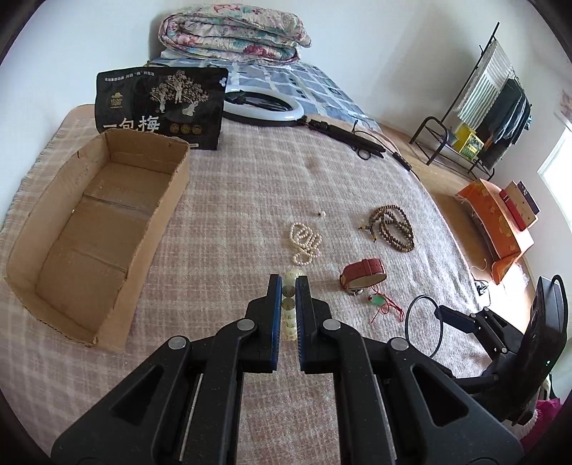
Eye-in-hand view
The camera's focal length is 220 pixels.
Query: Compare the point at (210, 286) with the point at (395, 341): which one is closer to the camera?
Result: point at (395, 341)
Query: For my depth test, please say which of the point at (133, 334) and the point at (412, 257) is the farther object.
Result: point at (412, 257)
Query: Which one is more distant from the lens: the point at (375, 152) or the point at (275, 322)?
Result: point at (375, 152)
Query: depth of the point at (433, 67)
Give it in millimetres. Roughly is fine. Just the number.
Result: 1285
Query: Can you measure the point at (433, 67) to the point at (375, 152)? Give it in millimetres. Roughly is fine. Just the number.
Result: 1840
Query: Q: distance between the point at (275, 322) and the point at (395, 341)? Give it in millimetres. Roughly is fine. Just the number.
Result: 48
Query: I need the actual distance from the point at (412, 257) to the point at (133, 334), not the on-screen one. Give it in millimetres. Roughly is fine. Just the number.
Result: 422
